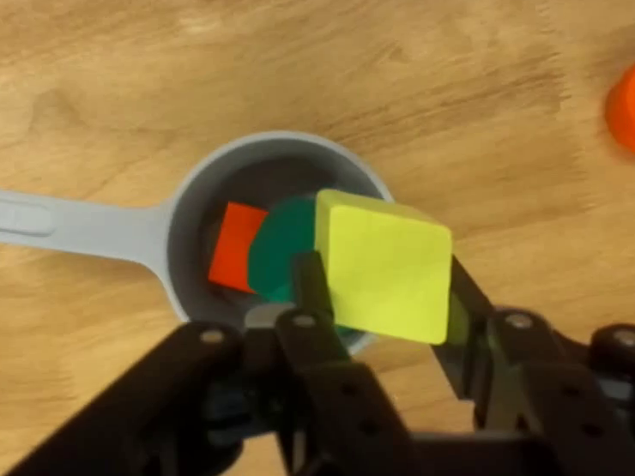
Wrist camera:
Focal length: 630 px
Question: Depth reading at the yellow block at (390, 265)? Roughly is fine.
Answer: Approx. 15 centimetres.

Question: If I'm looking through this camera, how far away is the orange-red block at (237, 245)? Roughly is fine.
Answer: Approx. 24 centimetres.

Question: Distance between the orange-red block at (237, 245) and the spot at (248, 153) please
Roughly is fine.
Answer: Approx. 4 centimetres.

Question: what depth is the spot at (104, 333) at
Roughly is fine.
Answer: Approx. 28 centimetres.

